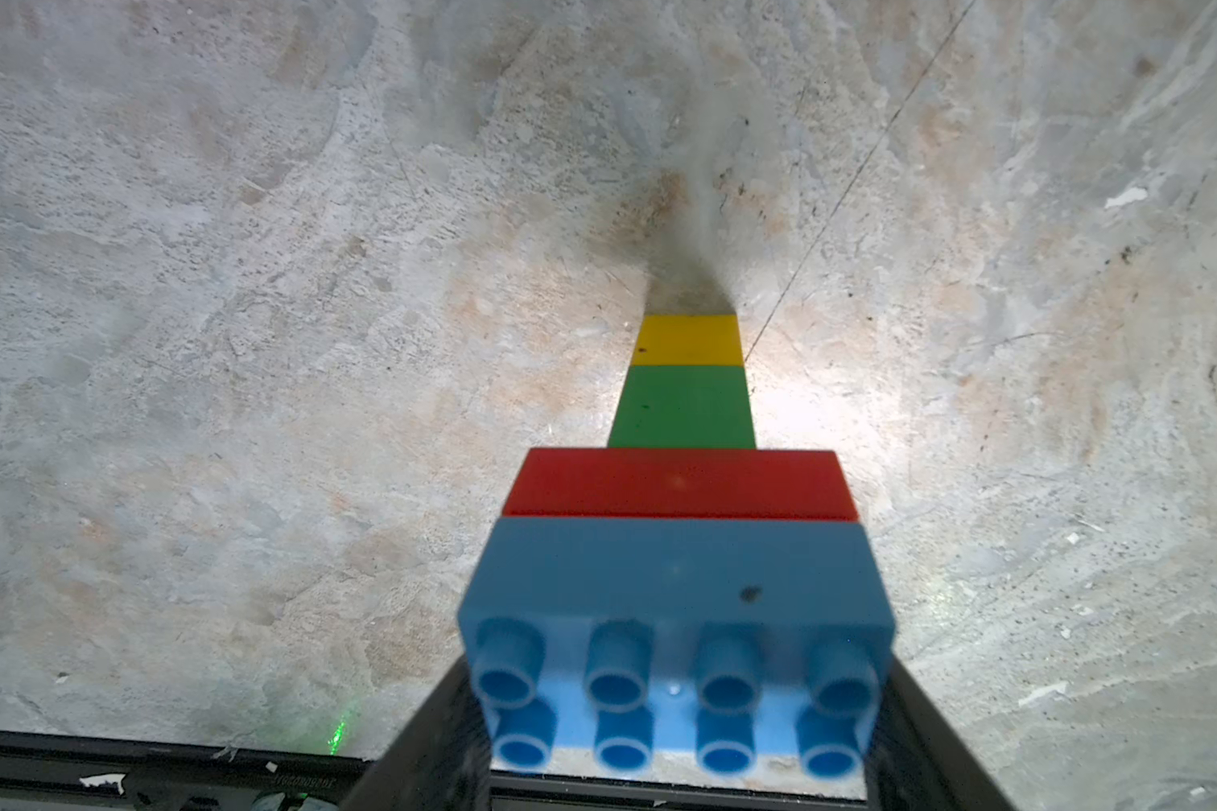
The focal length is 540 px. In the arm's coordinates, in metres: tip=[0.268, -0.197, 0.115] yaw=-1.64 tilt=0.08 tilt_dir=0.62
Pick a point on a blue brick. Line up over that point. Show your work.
Blue brick: at (695, 618)
Where the gripper would land: (677, 672)
Offset right in the picture ≈ 0.003 m
Offset up in the picture ≈ 0.023 m
Picture right, in the arm's axes = (cos(yaw), sin(yaw)) = (cos(-1.64), sin(-1.64)) = (-0.069, -0.998)
Picture up, in the arm's axes = (-sin(yaw), cos(yaw)) = (0.998, -0.069)
Move = offset right × picture right + offset up × picture up = 0.003 × (-0.069, -0.998) + 0.023 × (0.998, -0.069) = (0.023, -0.005) m
Target = tip + move = (0.268, -0.197) + (0.023, -0.005) = (0.291, -0.202) m
Length of the move = √(0.023² + (-0.005)²) = 0.024 m
Lined up to begin with (within 0.02 m)? 0.024 ≥ 0.02, so no
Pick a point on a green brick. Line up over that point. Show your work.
Green brick: at (683, 406)
Where the gripper would land: (677, 672)
Offset right in the picture ≈ 0.000 m
Offset up in the picture ≈ 0.021 m
Picture right, in the arm's axes = (cos(yaw), sin(yaw)) = (cos(-1.64), sin(-1.64)) = (-0.069, -0.998)
Picture up, in the arm's axes = (-sin(yaw), cos(yaw)) = (0.998, -0.069)
Move = offset right × picture right + offset up × picture up = 0.000 × (-0.069, -0.998) + 0.021 × (0.998, -0.069) = (0.021, -0.001) m
Target = tip + move = (0.268, -0.197) + (0.021, -0.001) = (0.289, -0.198) m
Length of the move = √(0.021² + (-0.001)²) = 0.021 m
Lined up to begin with (within 0.02 m)? 0.021 ≥ 0.02, so no
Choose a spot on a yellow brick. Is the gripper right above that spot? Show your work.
Yellow brick: at (678, 339)
Where the gripper would land: (677, 672)
Offset right in the picture ≈ -0.004 m
Offset up in the picture ≈ 0.025 m
Picture right, in the arm's axes = (cos(yaw), sin(yaw)) = (cos(-1.64), sin(-1.64)) = (-0.069, -0.998)
Picture up, in the arm's axes = (-sin(yaw), cos(yaw)) = (0.998, -0.069)
Move = offset right × picture right + offset up × picture up = -0.004 × (-0.069, -0.998) + 0.025 × (0.998, -0.069) = (0.025, 0.002) m
Target = tip + move = (0.268, -0.197) + (0.025, 0.002) = (0.293, -0.195) m
Length of the move = √(0.025² + 0.002²) = 0.025 m
Lined up (within 0.02 m)? 0.025 ≥ 0.02, so no
